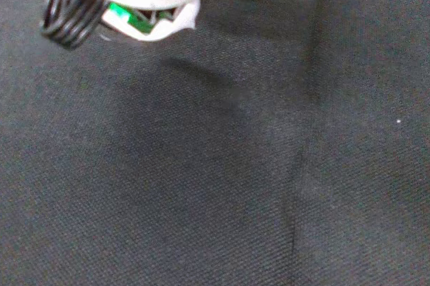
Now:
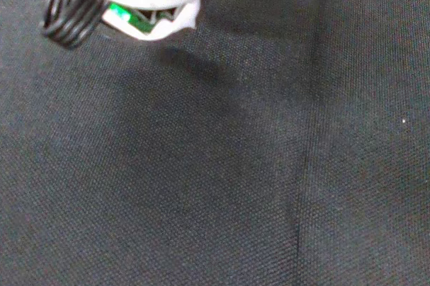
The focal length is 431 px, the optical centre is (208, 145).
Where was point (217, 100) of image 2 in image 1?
[215, 101]
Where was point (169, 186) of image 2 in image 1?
[167, 185]
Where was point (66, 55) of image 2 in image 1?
[67, 56]
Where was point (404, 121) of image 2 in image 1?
[398, 121]
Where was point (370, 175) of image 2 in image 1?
[365, 175]
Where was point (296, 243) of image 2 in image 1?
[291, 240]
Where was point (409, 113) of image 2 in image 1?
[404, 113]
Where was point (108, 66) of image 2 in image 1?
[108, 67]
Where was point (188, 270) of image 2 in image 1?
[185, 267]
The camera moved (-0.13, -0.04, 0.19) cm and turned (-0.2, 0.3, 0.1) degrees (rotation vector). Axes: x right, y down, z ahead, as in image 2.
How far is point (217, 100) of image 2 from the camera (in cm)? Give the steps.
Match in image 1: (215, 101)
Lens distortion: small
Corrected for the turn = (215, 101) rotated by (0.2, -0.3, -0.1) degrees = (213, 99)
Disparity in x = 213 - 217 = -4 px, too small to triangulate
Depth by eye ≈ 12.0 cm
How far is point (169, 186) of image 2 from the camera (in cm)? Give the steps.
Match in image 1: (167, 185)
Lens distortion: small
Corrected for the turn = (167, 185) rotated by (0.2, -0.3, -0.1) degrees = (165, 184)
Disparity in x = 165 - 169 = -4 px, too small to triangulate
Depth by eye ≈ 10.7 cm
